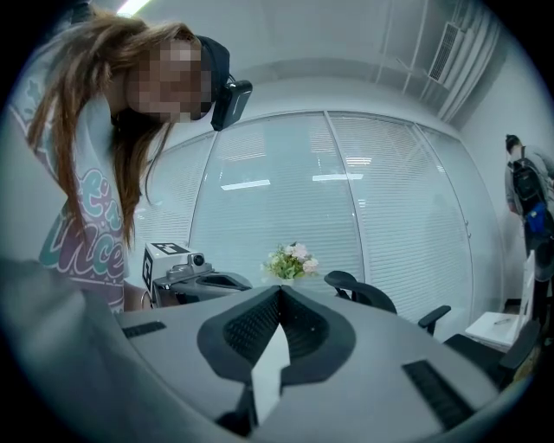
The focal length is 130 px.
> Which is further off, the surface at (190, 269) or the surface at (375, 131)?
The surface at (375, 131).
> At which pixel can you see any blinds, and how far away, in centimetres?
(346, 200), 72.2 cm
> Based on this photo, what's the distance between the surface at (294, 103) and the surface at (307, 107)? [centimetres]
18.1 cm.
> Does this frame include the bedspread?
No.
